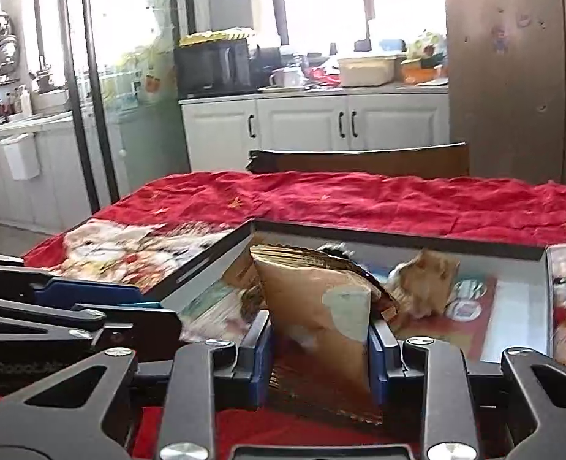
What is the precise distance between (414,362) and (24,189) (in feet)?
11.182

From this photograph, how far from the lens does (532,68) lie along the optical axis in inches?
47.56

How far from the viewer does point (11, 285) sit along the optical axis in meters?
0.189

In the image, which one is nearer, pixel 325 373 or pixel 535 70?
pixel 325 373

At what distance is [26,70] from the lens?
11.091 ft

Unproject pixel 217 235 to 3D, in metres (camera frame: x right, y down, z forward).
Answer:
(-0.084, 0.007, 0.585)

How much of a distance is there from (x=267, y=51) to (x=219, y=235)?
1.813 metres

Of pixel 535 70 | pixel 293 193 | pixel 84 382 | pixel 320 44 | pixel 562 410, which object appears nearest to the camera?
pixel 562 410

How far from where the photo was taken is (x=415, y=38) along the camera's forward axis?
1953 millimetres

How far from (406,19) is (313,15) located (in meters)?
0.517

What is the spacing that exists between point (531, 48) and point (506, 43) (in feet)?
0.273

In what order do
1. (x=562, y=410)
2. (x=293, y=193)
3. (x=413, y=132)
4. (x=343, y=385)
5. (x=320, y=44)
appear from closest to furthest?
1. (x=562, y=410)
2. (x=343, y=385)
3. (x=293, y=193)
4. (x=413, y=132)
5. (x=320, y=44)

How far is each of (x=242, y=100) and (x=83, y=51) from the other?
2.603 ft

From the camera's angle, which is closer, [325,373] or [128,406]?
[128,406]

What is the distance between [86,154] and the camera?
1.926 metres

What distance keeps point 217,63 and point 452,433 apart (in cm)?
225.2

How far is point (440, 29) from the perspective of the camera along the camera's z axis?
1908 millimetres

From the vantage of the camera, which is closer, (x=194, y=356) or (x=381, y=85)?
(x=194, y=356)

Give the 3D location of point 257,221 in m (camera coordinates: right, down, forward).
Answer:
(-0.029, -0.010, 0.516)

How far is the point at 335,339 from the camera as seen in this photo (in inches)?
4.87

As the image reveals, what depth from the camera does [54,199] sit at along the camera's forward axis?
2.759 m

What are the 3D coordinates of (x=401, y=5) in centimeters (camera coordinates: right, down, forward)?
(57.7, -111.8, 203.1)

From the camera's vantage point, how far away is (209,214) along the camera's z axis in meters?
0.660
